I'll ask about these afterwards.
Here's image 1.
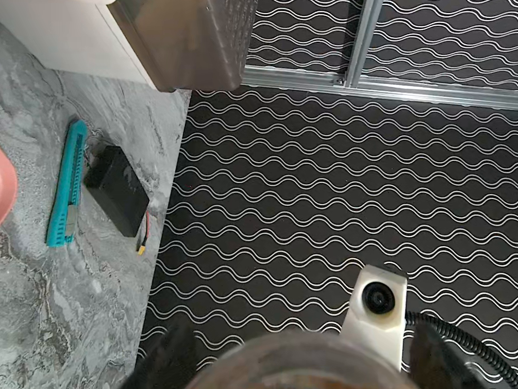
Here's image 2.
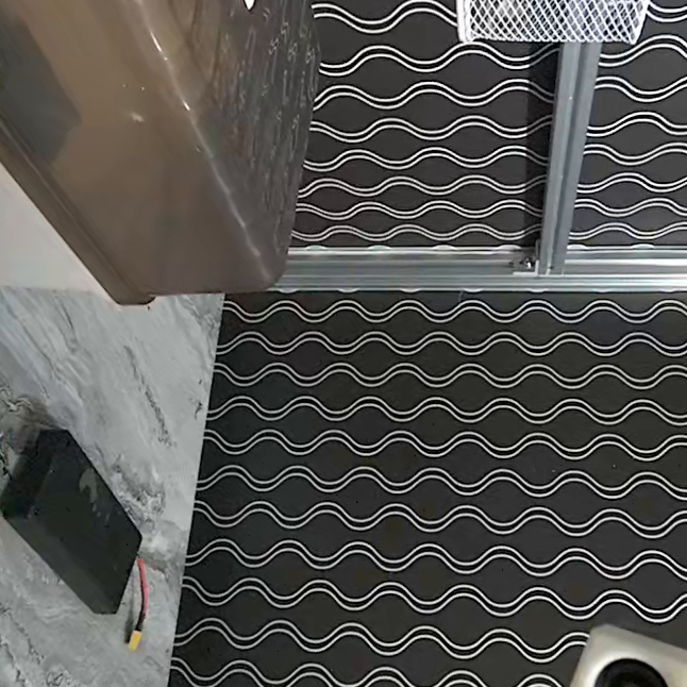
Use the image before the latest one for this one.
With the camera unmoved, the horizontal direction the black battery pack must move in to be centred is right.
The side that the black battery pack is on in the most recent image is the left.
